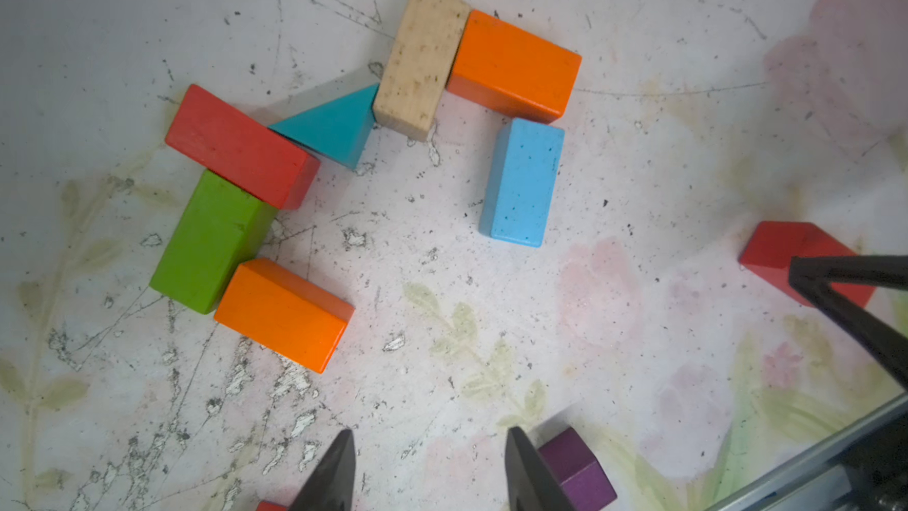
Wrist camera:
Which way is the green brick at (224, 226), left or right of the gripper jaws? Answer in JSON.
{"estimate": "left"}

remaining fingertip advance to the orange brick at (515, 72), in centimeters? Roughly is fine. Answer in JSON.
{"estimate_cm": 13}

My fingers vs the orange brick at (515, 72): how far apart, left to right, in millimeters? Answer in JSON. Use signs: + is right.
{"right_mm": 41}

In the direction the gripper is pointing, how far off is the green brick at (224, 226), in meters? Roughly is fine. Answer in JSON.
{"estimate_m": 0.09}

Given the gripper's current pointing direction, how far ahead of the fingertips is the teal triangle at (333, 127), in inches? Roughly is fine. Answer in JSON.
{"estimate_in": 4}

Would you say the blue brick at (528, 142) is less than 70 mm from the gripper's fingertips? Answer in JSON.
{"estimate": false}

